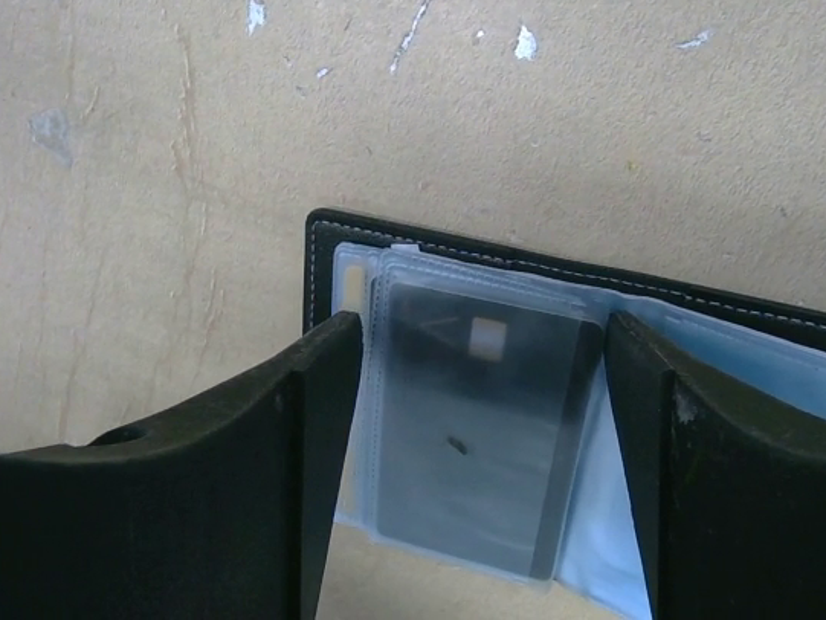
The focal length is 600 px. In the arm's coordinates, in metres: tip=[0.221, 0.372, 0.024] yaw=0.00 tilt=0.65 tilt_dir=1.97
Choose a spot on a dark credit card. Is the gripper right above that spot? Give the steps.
Dark credit card: pixel (471, 437)
Where the gripper would land: (483, 325)
Error right in the image ≈ -0.004 m
Error up in the image ≈ -0.033 m
Image right, in the arm's axes = (cos(yaw), sin(yaw)) = (cos(0.00), sin(0.00)) = (1.000, 0.000)
Image up, in the arm's axes = (-sin(yaw), cos(yaw)) = (0.000, 1.000)
Move = error right · image right + error up · image up = -0.004 · (1.000, 0.000) + (-0.033) · (0.000, 1.000) = (-0.004, -0.033) m
Goal = tip + move = (0.221, 0.372) + (-0.004, -0.033) = (0.217, 0.339) m
Length of the move = √((-0.004)² + (-0.033)²) = 0.033 m
Lined up (within 0.02 m)? 0.033 ≥ 0.02, so no
